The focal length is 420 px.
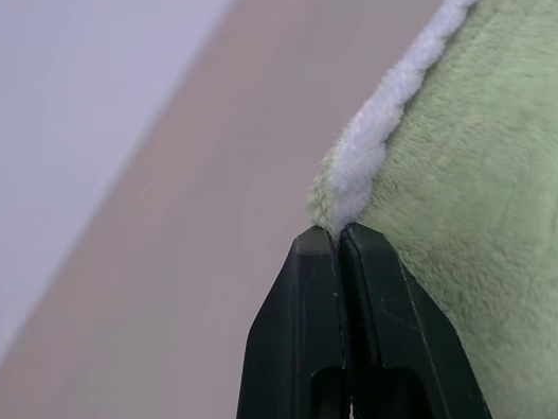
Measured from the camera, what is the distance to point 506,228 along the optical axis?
10.0cm

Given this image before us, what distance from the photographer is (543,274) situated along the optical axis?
9.8cm

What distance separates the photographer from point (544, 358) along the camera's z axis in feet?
0.32

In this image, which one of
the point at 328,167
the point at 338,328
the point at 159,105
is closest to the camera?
the point at 338,328

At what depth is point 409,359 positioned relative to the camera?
6.1 centimetres

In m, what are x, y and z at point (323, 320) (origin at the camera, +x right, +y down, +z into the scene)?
(0.007, 0.018, 0.066)

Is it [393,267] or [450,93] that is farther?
[450,93]

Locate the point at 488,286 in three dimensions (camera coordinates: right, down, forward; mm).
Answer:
(50, 19, 97)

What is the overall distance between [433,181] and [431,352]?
51 mm

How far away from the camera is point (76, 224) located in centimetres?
60.7

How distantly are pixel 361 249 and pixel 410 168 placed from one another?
33 millimetres

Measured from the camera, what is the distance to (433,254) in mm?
99

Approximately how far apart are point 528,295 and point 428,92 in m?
0.06

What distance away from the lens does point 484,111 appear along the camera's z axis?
10.5cm

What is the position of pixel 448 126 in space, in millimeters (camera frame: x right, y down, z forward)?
(43, -21, 104)

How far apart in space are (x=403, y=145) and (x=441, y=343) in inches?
2.05

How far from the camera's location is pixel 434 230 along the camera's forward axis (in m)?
0.10

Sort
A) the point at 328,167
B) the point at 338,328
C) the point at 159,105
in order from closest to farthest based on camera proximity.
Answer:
the point at 338,328 → the point at 328,167 → the point at 159,105

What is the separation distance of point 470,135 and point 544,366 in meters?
0.06

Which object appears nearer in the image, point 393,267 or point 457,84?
point 393,267

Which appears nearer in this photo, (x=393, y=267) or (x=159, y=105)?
(x=393, y=267)

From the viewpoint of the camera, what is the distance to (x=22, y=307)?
0.61 m
